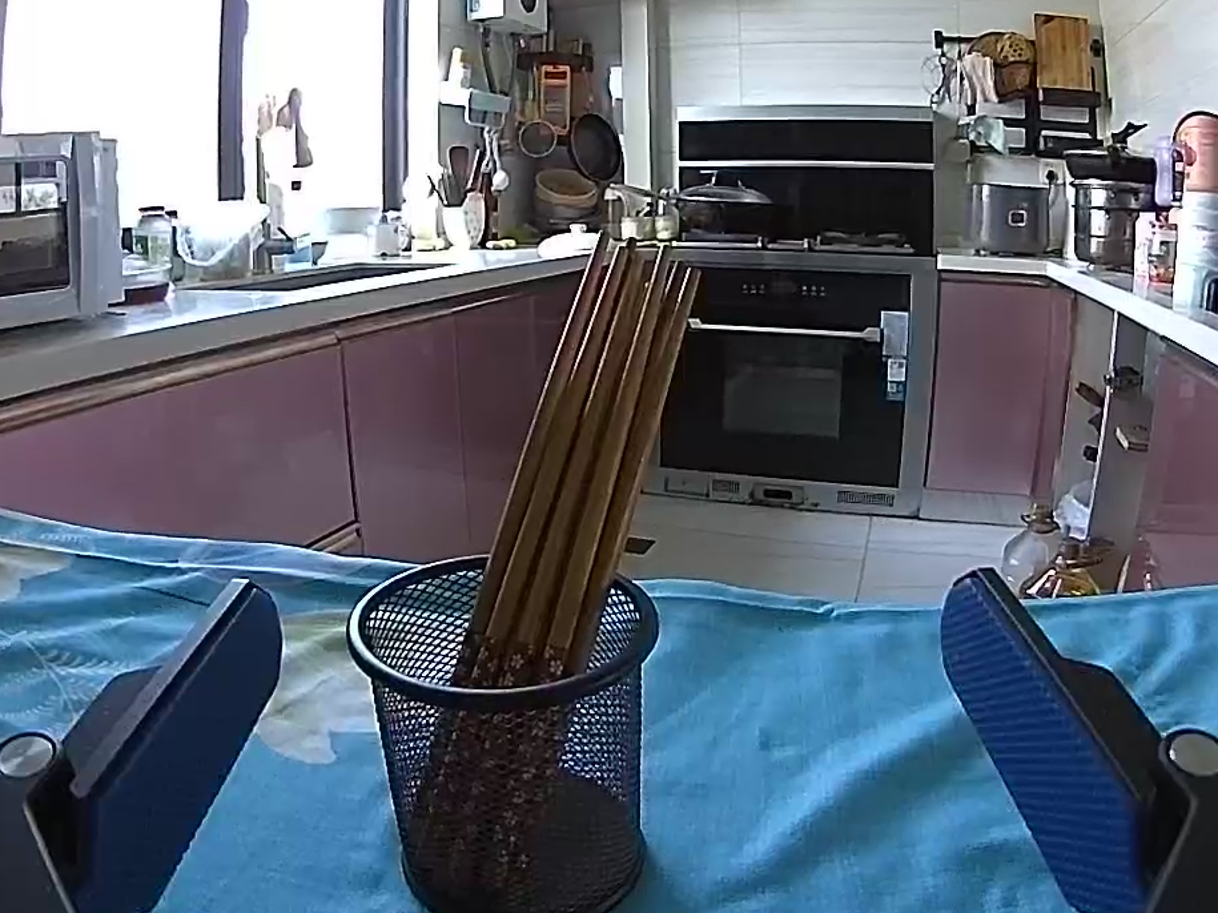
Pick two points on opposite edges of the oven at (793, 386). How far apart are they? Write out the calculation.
Real span ~ 78.2 cm
Endpoints: (784, 505), (804, 250)
Span in pixels = sqrt((804 - 784)**2 + (505 - 250)**2) = 256 px
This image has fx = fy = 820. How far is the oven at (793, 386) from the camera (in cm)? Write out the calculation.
Distance from the camera = focal length * real span / span in pixels = 820 * 78.2 / 256 = 250.5 cm
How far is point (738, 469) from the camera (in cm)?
251.5
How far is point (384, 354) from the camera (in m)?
1.34
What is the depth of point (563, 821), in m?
0.20
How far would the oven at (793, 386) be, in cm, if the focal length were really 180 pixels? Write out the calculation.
Distance from the camera = focal length * real span / span in pixels = 180 * 78.2 / 256 = 55.0 cm
